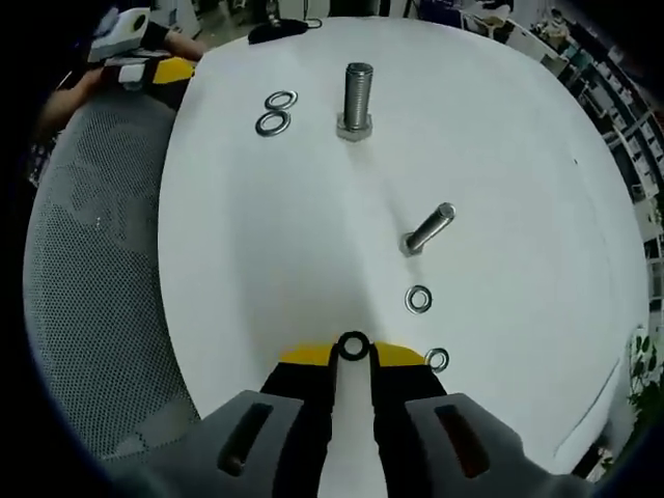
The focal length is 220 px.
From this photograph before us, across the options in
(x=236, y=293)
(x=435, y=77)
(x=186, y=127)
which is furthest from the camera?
(x=435, y=77)

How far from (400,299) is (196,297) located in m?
0.155

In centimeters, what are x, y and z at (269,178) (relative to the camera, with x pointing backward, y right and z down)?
(-16.4, -6.1, -5.5)

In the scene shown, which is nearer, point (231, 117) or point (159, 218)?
point (159, 218)

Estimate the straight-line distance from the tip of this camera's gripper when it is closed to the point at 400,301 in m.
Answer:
0.036

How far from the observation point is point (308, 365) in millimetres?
86

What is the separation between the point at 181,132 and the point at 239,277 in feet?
0.691

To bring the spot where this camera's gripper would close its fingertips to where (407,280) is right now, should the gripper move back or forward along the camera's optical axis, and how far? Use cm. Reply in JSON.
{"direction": "forward", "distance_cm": 1.8}

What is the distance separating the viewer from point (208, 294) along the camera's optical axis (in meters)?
0.141

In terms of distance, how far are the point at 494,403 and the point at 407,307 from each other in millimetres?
131

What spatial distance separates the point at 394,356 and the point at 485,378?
0.365ft

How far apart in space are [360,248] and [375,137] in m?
0.102

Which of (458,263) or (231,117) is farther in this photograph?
(231,117)

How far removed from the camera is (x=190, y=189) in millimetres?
162

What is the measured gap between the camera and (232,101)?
19.3cm

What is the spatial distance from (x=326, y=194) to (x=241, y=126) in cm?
12.6

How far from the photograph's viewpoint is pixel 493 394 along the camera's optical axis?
0.122m

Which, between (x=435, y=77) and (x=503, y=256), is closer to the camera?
(x=503, y=256)

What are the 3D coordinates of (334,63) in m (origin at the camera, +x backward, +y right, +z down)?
(-0.210, -0.014, -0.240)

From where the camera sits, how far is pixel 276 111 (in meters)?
0.184

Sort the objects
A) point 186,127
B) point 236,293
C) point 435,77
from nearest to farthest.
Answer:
point 236,293, point 186,127, point 435,77

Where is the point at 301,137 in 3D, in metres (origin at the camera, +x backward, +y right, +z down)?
(-0.174, -0.039, -0.098)

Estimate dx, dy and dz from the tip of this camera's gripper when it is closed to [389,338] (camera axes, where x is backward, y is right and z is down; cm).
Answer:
(-0.8, 1.9, 0.6)

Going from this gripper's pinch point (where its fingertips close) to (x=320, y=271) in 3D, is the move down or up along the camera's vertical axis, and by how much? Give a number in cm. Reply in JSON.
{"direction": "up", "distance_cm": 3.9}

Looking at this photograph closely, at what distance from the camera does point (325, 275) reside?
0.146 m

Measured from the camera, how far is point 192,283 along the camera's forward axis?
142 millimetres

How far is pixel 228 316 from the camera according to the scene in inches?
5.40
